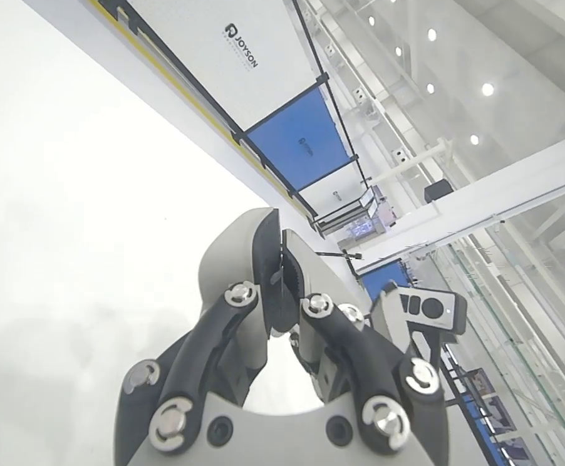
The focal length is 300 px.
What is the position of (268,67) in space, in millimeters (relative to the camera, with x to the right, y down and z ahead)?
(-109, -1292, 2179)

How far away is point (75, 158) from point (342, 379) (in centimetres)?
32.0

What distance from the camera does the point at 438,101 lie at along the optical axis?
430.4 centimetres

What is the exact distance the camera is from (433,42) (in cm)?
399.3

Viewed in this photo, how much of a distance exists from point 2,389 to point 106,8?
231.1cm

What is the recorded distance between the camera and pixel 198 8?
5.980 ft

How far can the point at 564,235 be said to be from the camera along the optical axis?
11.277 ft

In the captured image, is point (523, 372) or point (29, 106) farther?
point (523, 372)

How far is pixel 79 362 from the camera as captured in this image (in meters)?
0.20

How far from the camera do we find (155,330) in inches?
10.66

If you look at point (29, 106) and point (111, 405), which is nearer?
point (111, 405)

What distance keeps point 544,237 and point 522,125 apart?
1547 millimetres

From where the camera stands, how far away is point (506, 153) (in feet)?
11.70

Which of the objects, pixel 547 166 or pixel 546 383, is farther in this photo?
pixel 546 383

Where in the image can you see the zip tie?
(340, 255)

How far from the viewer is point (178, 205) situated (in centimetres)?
39.9

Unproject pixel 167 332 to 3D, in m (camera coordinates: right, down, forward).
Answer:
(-0.116, 0.100, 0.283)

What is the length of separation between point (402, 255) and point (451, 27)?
309.6 centimetres
